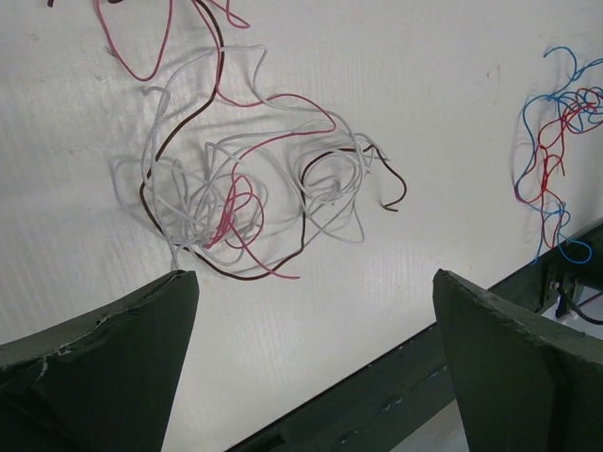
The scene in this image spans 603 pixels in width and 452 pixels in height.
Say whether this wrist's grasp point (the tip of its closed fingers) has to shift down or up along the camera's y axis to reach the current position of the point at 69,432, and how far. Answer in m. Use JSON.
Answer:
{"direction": "down", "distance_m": 0.018}

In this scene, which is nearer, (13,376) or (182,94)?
(13,376)

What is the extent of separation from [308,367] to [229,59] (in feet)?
0.77

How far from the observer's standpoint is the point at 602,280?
21.19 inches

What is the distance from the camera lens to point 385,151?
0.31 metres

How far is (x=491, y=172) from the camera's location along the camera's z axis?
39.7 centimetres

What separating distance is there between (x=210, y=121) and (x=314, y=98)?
0.234 ft

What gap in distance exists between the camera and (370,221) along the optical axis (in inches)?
12.68

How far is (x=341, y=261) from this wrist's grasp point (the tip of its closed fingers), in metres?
0.17

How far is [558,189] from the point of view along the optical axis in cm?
48.7

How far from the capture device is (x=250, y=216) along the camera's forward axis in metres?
0.26

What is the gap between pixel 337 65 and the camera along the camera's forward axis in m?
0.27

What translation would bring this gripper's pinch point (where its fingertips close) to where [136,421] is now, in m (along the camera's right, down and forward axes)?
(-0.046, 0.029, -0.047)

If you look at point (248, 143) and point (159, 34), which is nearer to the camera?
point (159, 34)

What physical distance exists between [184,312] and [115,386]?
4.6cm

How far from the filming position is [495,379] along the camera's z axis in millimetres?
95

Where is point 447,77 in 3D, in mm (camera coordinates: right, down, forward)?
(118, -120, 325)

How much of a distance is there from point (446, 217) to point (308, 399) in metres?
0.20

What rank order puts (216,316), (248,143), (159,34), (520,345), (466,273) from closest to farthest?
(520,345) → (159,34) → (248,143) → (216,316) → (466,273)

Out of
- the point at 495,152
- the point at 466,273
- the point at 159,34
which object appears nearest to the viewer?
the point at 159,34

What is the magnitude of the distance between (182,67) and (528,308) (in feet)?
1.73

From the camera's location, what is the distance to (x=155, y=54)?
0.21 meters

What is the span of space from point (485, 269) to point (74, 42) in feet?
1.38

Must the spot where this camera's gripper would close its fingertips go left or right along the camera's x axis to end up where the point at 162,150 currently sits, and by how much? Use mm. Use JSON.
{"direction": "left", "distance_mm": 75}

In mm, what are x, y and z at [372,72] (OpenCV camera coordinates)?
(50, -107, 283)

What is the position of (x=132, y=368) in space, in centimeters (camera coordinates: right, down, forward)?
(-4.1, 3.5, 10.0)

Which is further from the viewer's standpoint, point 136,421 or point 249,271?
point 249,271
